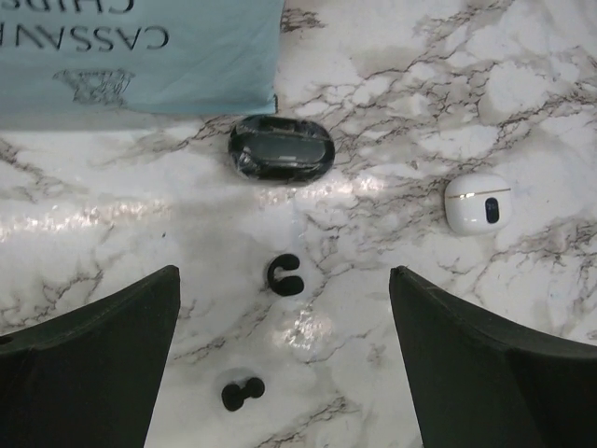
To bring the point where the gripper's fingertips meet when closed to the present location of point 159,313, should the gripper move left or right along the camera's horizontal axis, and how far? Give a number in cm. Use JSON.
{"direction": "left", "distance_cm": 4.3}

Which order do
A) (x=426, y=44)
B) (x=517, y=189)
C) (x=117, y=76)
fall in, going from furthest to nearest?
(x=517, y=189) > (x=426, y=44) > (x=117, y=76)

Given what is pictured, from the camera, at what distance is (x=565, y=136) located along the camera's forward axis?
31.7cm

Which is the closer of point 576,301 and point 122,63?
point 122,63

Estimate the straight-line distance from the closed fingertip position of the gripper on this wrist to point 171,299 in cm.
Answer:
4.5

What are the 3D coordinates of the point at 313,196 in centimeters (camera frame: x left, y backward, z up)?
(-0.9, -24.8, 2.2)

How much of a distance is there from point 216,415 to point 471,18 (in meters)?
0.349

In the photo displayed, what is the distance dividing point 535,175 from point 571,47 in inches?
4.90

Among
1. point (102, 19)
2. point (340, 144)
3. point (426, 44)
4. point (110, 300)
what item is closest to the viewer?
point (110, 300)

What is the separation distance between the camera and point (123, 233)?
0.699 feet

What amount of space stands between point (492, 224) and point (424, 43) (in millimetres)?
146

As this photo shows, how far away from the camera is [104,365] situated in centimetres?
9.1

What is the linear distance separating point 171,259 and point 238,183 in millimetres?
62

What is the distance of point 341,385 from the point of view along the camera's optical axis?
0.250 m

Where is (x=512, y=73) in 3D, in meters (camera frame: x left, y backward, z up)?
(-0.176, -0.301, 0.129)

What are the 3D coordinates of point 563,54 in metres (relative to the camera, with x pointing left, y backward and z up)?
(-0.232, -0.319, 0.153)

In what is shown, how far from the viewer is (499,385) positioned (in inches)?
2.67

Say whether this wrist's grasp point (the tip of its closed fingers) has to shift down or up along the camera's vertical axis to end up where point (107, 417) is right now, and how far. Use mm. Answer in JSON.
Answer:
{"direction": "down", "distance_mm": 30}

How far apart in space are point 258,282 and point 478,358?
172mm

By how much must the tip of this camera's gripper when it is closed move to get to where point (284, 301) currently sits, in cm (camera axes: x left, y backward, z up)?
(0.4, -9.1, -2.9)

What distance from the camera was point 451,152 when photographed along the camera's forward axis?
28.1 centimetres

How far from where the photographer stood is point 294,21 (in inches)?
9.72

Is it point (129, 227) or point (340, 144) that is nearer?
point (129, 227)

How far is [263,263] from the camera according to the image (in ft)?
0.776

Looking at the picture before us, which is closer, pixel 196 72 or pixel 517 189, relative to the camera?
pixel 196 72

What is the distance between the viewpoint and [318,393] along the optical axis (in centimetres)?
24.5

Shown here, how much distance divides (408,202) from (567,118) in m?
0.181
